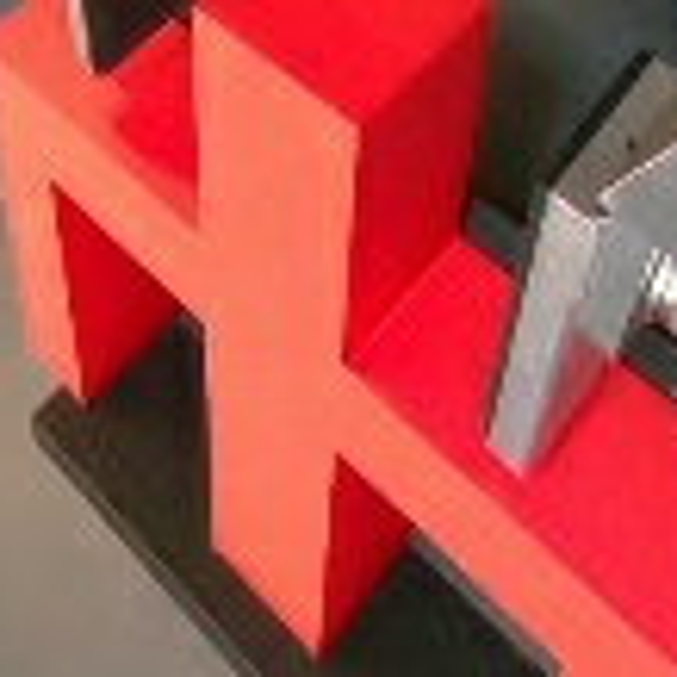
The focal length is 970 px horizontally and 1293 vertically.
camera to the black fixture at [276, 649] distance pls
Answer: It's 8 in away.
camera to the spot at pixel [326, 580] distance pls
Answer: It's 7 in away.
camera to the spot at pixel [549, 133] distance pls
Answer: It's 8 in away.
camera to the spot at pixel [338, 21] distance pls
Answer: It's 5 in away.
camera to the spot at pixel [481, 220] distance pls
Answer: It's 6 in away.
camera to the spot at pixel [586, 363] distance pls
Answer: It's 5 in away.
